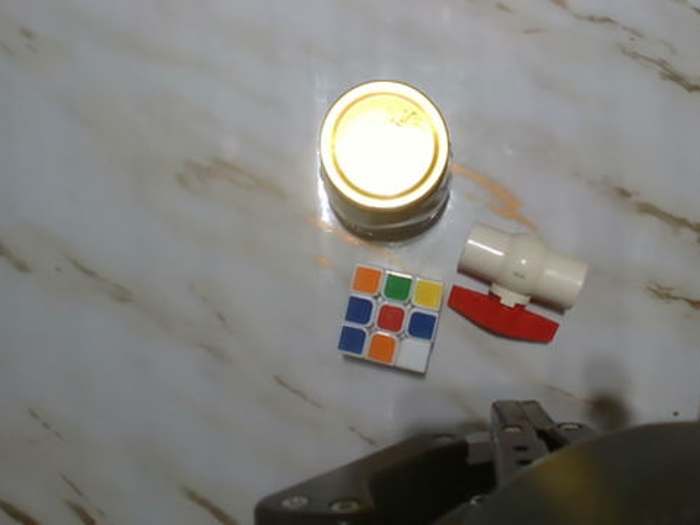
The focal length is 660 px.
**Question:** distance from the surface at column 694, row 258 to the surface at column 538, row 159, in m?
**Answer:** Looks like 0.12 m.

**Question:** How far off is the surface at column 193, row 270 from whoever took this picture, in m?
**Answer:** Its depth is about 0.45 m.

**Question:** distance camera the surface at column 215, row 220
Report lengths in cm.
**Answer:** About 45 cm.

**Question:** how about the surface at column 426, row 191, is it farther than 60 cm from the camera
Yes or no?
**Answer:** no

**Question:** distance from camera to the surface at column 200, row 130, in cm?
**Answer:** Around 46 cm.

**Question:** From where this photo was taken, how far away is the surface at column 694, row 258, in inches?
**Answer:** The camera is 17 in from the surface at column 694, row 258.

